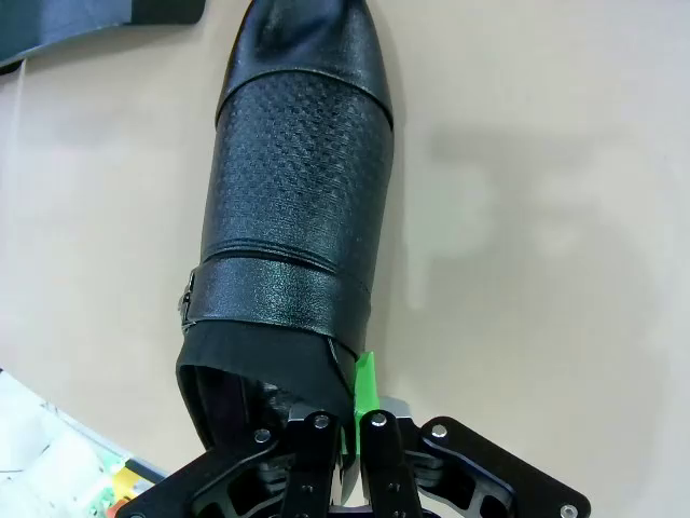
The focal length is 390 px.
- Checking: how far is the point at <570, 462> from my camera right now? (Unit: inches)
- around 7.8 inches
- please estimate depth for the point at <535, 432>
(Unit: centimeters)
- around 19.9 centimeters
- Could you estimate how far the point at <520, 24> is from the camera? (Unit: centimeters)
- around 15.5 centimeters
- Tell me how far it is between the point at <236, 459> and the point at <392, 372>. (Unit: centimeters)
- around 13.6 centimeters
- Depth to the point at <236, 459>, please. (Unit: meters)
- around 0.088 meters
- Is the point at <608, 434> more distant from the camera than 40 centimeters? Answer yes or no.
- no
